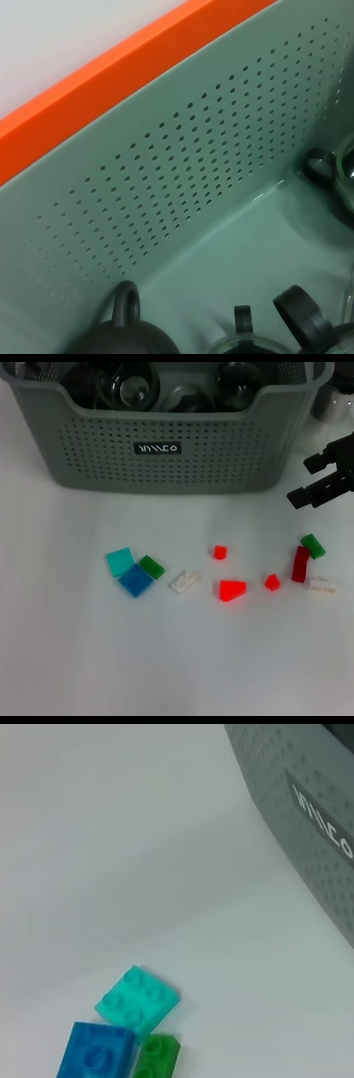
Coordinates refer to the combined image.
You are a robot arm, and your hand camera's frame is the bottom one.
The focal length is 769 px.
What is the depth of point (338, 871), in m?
0.321
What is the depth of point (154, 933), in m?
0.426
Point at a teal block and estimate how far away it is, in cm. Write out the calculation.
Location: (138, 999)
Edges: (117, 1025), (161, 977)
Apparent span = √((161 − 117)² + (1025 − 977)²) = 65 px
True span ≈ 3.2 cm
Depth = focal length × true span / apparent span = 769 × 3.2 / 65 = 37.9 cm
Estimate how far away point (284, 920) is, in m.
0.405
